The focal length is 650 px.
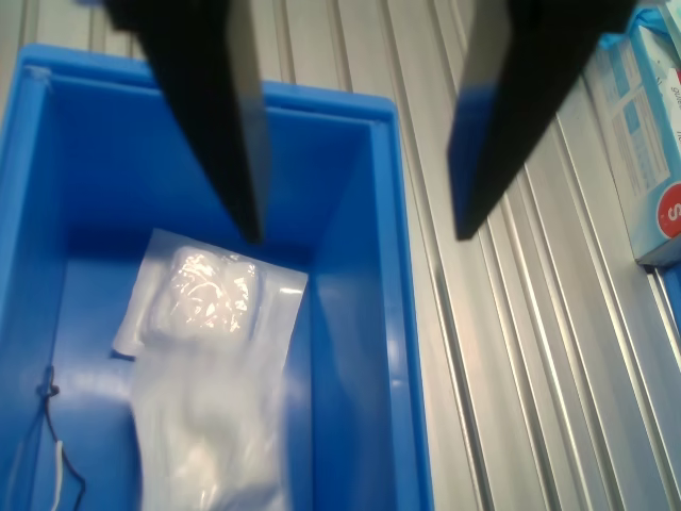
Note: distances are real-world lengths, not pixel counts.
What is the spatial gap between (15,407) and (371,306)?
13.9cm

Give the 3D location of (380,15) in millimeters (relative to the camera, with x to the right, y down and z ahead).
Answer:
(30, -175, 491)

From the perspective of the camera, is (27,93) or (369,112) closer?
(27,93)

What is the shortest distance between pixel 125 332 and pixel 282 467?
0.103 metres

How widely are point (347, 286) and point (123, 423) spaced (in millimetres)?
127

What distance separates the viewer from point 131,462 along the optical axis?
308 mm

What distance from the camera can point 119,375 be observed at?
0.323 m

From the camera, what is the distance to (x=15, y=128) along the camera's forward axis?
0.776ft

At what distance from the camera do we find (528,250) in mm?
434

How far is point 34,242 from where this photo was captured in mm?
249

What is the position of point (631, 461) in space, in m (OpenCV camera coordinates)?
(0.171, 0.126, 0.386)

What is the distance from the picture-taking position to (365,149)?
0.938ft

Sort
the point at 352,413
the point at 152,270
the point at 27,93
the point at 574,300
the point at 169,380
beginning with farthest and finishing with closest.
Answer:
the point at 574,300, the point at 152,270, the point at 169,380, the point at 352,413, the point at 27,93

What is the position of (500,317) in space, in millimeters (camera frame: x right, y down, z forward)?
(99, 43, 404)

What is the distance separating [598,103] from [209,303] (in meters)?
0.362

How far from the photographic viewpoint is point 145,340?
0.321 m

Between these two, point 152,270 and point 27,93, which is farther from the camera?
point 152,270

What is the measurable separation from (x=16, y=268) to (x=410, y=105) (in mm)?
306

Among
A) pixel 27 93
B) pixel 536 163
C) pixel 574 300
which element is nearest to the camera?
pixel 27 93

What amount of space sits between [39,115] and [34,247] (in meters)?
0.050

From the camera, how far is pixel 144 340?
32.2 centimetres

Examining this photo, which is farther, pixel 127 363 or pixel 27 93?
pixel 127 363

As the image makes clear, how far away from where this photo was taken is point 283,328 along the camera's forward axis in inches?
13.77
